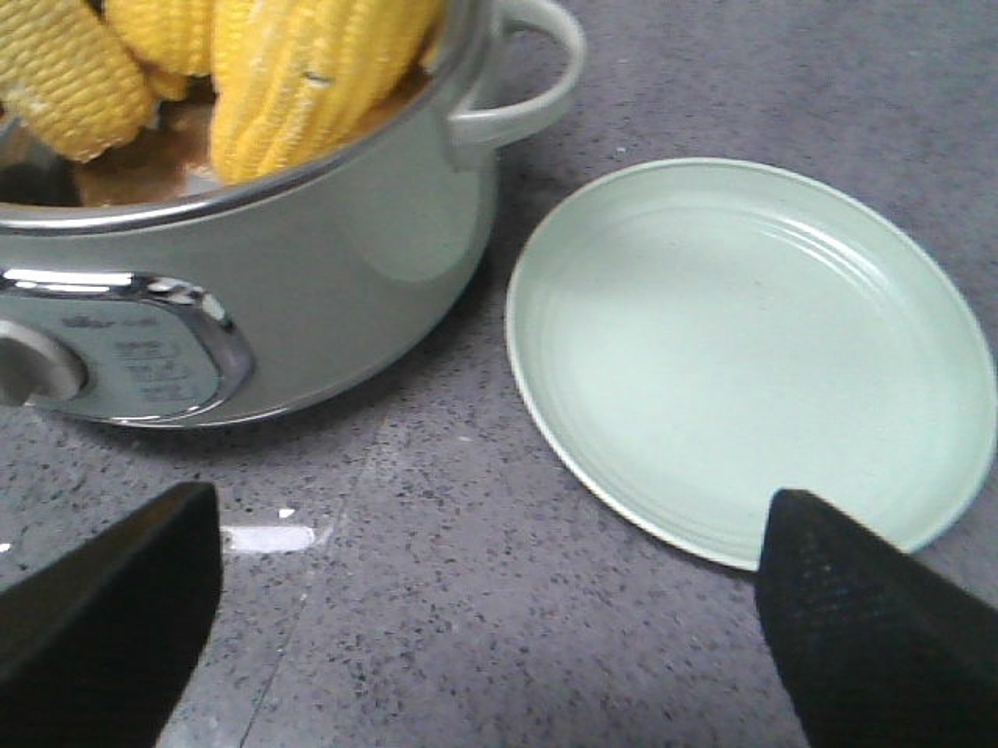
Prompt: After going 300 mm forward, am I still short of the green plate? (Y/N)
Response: N

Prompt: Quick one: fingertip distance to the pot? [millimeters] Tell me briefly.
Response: The distance separating the pot from the fingertips is 143 mm.

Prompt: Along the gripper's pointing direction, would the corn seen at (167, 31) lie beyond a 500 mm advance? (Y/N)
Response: N

